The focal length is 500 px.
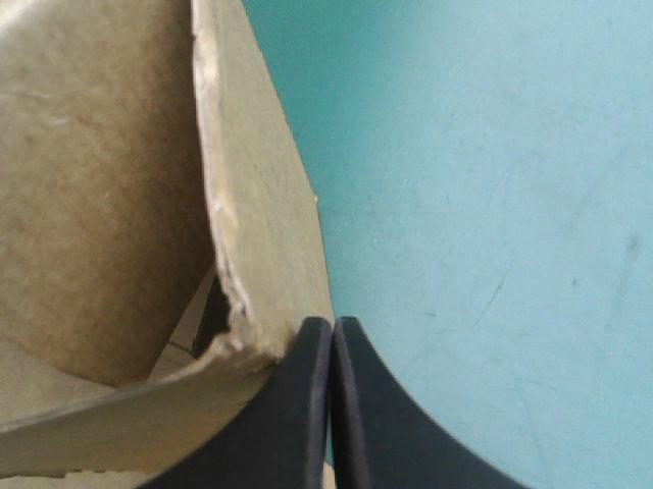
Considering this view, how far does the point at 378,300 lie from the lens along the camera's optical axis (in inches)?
10.32

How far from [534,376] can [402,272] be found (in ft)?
0.258

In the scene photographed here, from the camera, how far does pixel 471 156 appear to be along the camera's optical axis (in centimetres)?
29.1

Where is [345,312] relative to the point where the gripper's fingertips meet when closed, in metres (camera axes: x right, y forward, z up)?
(0.009, 0.137, -0.015)

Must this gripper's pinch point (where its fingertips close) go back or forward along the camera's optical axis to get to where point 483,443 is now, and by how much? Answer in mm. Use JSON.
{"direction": "forward", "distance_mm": 108}

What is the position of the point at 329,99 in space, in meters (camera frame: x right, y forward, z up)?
(0.002, 0.318, 0.077)

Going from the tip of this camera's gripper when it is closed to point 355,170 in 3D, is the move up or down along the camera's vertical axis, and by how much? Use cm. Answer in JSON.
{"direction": "up", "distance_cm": 6.2}

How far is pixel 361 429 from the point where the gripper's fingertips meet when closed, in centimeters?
4.8

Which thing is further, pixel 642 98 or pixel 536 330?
pixel 642 98

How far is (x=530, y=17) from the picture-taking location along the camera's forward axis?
0.326m

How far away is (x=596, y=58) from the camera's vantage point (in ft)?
1.012

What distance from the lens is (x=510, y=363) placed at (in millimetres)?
244

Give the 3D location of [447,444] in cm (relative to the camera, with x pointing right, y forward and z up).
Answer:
(1.7, 7.0, -3.1)

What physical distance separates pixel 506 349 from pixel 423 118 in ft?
0.461

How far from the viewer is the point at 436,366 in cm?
24.6

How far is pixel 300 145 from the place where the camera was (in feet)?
1.005

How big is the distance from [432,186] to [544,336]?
3.81 inches

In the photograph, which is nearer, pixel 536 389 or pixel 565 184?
pixel 536 389

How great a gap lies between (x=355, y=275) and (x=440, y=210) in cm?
6.0

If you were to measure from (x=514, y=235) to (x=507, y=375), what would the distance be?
7.3 centimetres

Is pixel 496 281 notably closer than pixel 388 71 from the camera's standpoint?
Yes

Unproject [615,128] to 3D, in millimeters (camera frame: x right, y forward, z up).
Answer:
(165, 289, 52)

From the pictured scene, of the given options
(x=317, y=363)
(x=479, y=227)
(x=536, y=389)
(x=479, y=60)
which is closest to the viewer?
(x=317, y=363)

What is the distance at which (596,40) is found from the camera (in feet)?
1.029

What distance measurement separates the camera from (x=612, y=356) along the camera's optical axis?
24.1 cm

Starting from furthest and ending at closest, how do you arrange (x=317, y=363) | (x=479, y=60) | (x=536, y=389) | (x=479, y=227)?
(x=479, y=60), (x=479, y=227), (x=536, y=389), (x=317, y=363)

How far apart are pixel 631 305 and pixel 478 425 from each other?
0.318 feet
